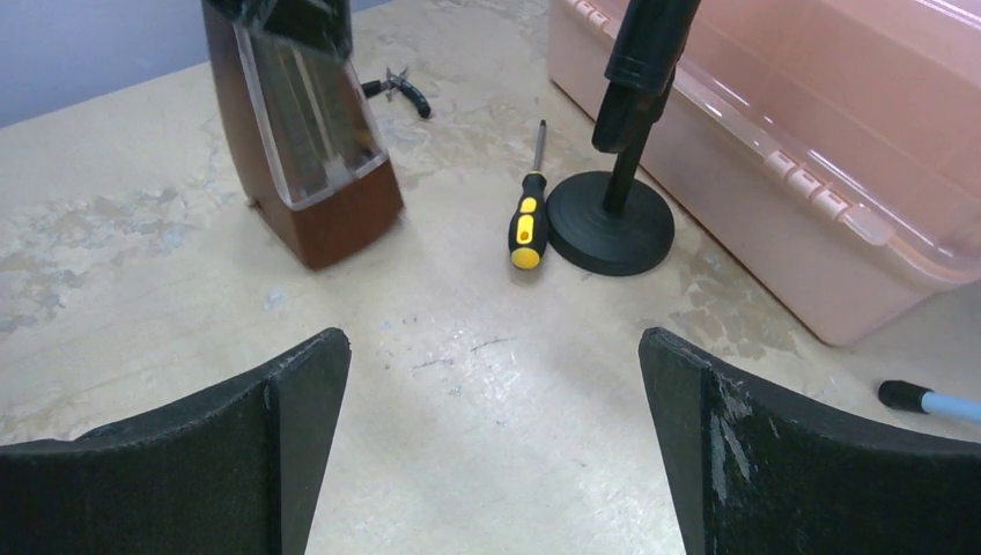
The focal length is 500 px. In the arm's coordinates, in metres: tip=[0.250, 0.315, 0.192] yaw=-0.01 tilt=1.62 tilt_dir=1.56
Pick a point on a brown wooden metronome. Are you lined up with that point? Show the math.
Brown wooden metronome: pixel (301, 132)
Spot straight below the gripper: (483, 519)
Error right in the picture ≈ -0.117 m
Error up in the picture ≈ 0.183 m
Picture right, in the arm's axes = (cos(yaw), sin(yaw)) = (cos(-0.01), sin(-0.01)) = (1.000, -0.010)
Picture up, in the arm's axes = (-sin(yaw), cos(yaw)) = (0.010, 1.000)
Move = error right × picture right + error up × picture up = -0.117 × (1.000, -0.010) + 0.183 × (0.010, 1.000) = (-0.115, 0.184) m
New position = tip + move = (0.250, 0.315) + (-0.115, 0.184) = (0.135, 0.499) m
Length of the move = √((-0.115)² + 0.184²) = 0.217 m
Lined up (within 0.02 m)? 0.217 ≥ 0.02, so no
